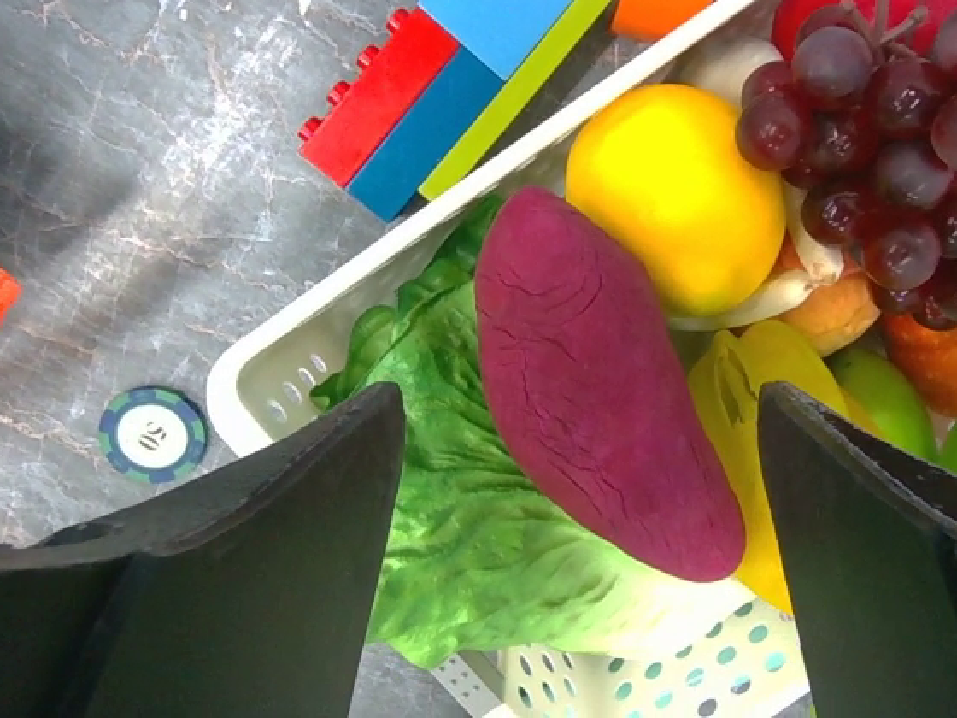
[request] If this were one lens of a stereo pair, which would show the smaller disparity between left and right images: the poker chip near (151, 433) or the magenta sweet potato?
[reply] the poker chip
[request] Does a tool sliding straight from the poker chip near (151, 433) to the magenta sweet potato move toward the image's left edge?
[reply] no
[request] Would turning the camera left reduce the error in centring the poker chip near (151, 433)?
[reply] yes
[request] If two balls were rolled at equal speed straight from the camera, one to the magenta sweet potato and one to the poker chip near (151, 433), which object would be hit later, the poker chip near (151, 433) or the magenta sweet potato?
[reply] the poker chip
